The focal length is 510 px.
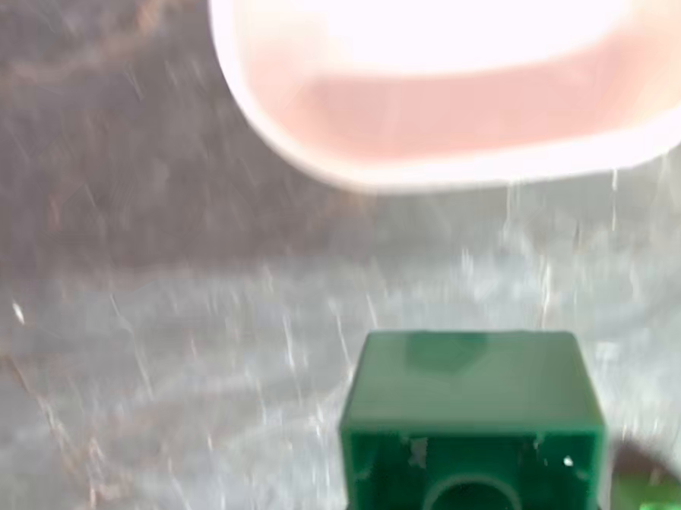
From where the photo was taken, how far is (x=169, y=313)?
0.23 m

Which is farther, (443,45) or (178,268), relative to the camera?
(178,268)

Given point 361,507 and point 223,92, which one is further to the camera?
point 223,92

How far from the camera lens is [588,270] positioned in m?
0.20

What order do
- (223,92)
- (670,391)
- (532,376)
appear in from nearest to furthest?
(532,376) → (670,391) → (223,92)

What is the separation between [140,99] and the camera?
0.781 ft

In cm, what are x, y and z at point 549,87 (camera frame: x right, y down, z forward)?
(8.8, -6.6, 20.0)

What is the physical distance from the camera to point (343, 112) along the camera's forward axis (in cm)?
21.7

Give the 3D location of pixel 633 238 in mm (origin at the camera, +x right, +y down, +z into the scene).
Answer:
(125, -6, 197)

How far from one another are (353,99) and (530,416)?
6.97 inches

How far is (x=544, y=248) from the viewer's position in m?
0.20

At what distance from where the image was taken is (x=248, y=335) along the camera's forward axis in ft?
0.75

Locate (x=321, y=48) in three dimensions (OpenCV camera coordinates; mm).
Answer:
(-6, -82, 221)

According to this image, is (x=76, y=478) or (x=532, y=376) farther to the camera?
(x=76, y=478)

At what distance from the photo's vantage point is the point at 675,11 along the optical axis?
15.2 cm

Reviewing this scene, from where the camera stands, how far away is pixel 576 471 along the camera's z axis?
6.3 cm

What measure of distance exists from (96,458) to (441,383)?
0.21 m

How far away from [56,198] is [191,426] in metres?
0.10

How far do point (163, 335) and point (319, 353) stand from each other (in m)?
0.06

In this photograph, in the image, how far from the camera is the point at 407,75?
0.21 meters

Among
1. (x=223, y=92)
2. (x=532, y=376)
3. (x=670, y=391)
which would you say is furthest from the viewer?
(x=223, y=92)

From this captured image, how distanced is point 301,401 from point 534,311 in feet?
0.33

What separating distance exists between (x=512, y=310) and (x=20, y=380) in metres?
0.20
